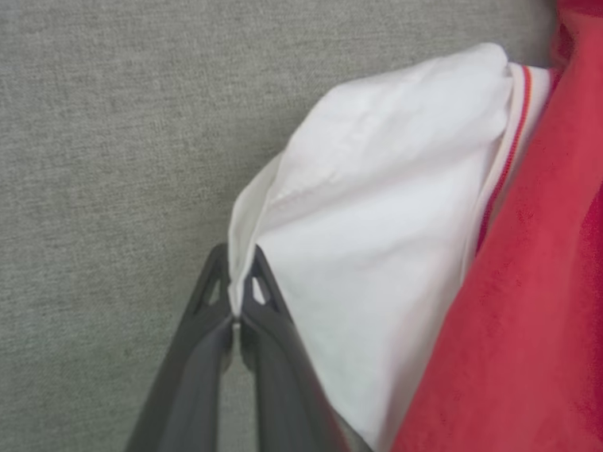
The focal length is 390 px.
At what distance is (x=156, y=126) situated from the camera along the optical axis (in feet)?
0.422

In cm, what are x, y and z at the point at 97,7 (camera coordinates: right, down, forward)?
(-7.2, -7.8, 12.6)

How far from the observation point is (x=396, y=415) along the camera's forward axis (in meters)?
0.146

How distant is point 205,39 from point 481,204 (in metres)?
0.120

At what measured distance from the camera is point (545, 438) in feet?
0.548

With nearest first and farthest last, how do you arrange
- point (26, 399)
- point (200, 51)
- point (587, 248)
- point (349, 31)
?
point (26, 399) → point (200, 51) → point (349, 31) → point (587, 248)

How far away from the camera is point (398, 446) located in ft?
0.445

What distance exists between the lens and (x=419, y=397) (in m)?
0.139

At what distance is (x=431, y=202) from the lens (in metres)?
0.151

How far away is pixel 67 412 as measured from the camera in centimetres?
11.2

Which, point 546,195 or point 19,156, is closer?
point 19,156

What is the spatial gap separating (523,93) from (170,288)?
0.152 meters

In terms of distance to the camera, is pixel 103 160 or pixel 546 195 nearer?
pixel 103 160

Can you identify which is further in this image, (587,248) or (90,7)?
(587,248)

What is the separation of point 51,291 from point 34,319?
0.42 inches

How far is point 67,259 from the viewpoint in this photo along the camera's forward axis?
0.115 metres

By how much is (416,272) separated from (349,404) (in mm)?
52

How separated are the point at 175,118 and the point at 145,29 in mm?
35

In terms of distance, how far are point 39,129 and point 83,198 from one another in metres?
0.028

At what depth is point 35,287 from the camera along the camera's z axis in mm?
111

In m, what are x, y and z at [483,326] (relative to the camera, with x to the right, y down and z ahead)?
(0.060, 0.034, 0.143)

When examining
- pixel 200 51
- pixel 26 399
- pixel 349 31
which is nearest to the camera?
pixel 26 399

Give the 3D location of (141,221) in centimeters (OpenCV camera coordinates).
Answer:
(-5.4, -0.2, 12.4)
